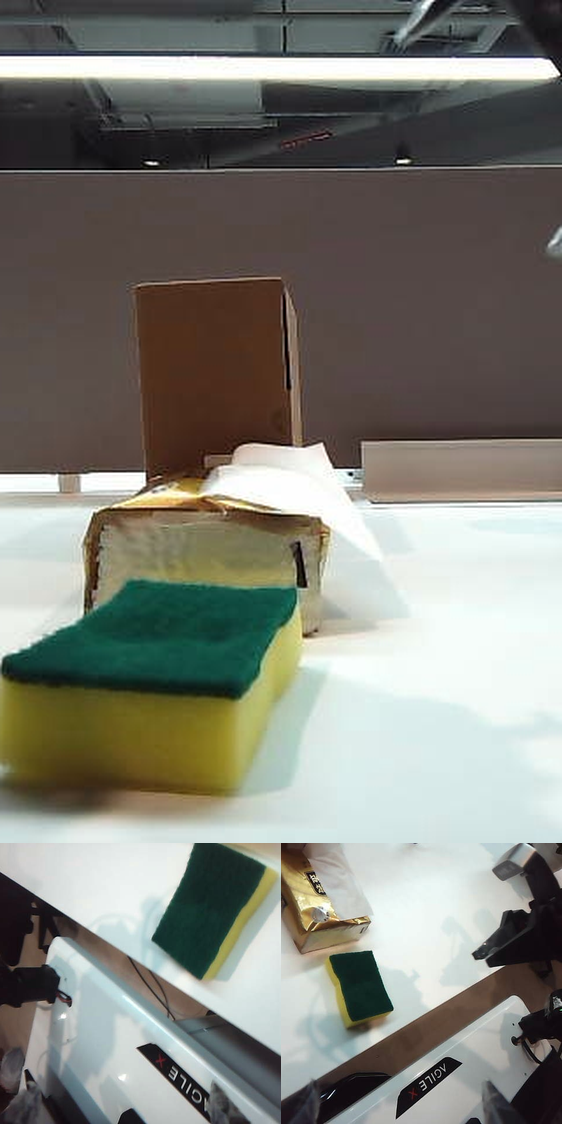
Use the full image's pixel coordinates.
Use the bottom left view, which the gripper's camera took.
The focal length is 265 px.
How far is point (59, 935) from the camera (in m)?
1.903
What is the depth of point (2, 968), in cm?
39.2
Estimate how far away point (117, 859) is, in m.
0.341
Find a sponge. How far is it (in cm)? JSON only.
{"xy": [215, 908], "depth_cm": 22.3}
